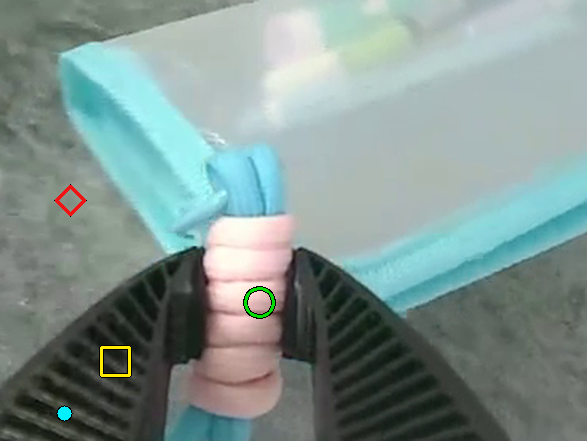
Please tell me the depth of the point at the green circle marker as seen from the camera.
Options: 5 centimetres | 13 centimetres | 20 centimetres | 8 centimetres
13 centimetres
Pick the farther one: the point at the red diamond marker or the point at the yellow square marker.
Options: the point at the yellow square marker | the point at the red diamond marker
the point at the red diamond marker
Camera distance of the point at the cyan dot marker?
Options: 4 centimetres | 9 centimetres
9 centimetres
